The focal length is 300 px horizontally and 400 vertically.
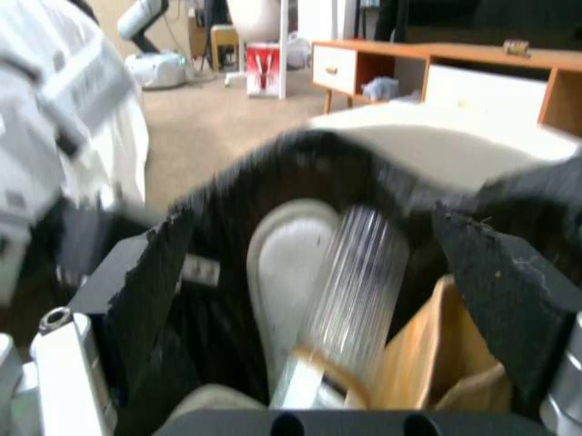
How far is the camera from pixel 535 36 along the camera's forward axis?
1.130 metres

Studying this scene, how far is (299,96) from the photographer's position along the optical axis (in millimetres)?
2553

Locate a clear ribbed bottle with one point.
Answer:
[358,285]

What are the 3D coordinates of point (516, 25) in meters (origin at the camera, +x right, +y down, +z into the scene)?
(0.890, -0.574, 1.184)

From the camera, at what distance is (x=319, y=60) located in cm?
194.7

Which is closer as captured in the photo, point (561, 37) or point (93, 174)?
point (93, 174)

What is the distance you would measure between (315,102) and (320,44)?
0.521 metres

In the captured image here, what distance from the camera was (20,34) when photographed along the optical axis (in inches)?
16.70

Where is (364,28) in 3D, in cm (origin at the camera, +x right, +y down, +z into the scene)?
(83.5, -167.9, 351.8)

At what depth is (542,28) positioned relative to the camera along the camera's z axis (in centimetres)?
110.7

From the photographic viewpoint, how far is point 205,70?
3550 millimetres

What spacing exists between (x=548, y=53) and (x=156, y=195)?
1.417m

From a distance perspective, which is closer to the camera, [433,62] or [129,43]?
[433,62]

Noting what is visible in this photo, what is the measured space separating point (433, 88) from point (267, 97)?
1.513 meters

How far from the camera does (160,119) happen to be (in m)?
1.946

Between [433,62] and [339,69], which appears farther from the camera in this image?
[339,69]

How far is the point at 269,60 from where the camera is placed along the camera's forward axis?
2.383 metres

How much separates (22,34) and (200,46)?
410.0 centimetres
